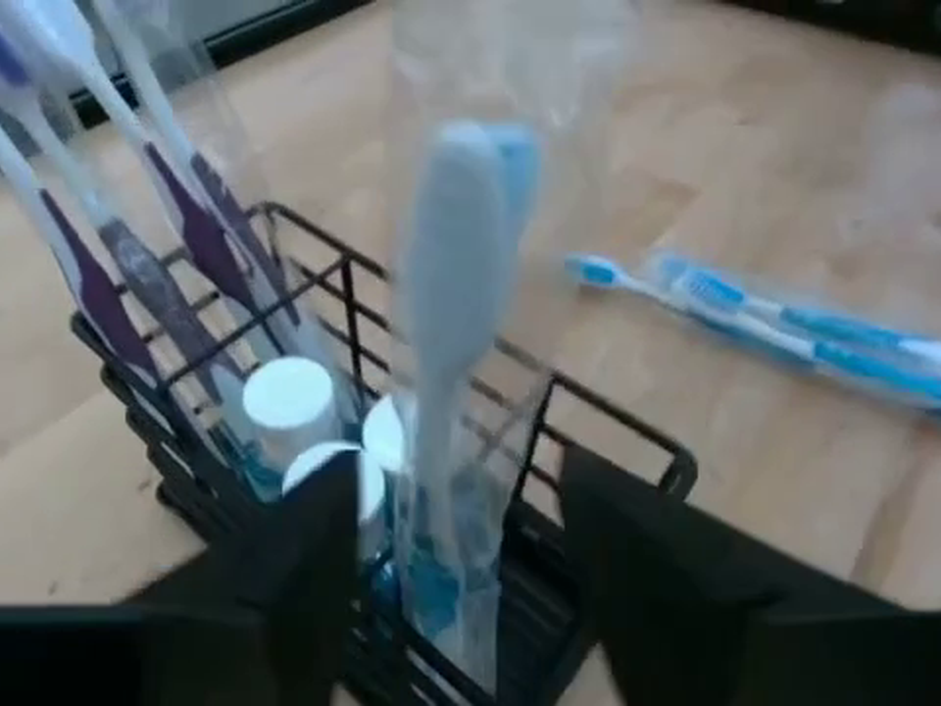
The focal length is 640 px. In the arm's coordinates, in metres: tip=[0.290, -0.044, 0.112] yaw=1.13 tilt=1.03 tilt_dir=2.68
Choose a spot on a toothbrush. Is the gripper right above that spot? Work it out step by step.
Toothbrush: at (46, 28)
Where the gripper would land: (438, 552)
Offset right in the image ≈ -0.091 m
Offset up in the image ≈ 0.095 m
Image right, in the arm's axes = (cos(yaw), sin(yaw)) = (cos(1.13), sin(1.13)) = (0.427, 0.904)
Image up, in the arm's axes = (-sin(yaw), cos(yaw)) = (-0.904, 0.427)
Move = offset right × image right + offset up × image up = -0.091 × (0.427, 0.904) + 0.095 × (-0.904, 0.427) = (-0.125, -0.042) m
Target = tip + move = (0.290, -0.044) + (-0.125, -0.042) = (0.165, -0.086) m
Distance to move = √((-0.125)² + (-0.042)²) = 0.132 m
Lined up (within 0.02 m)? 0.132 ≥ 0.02, so no
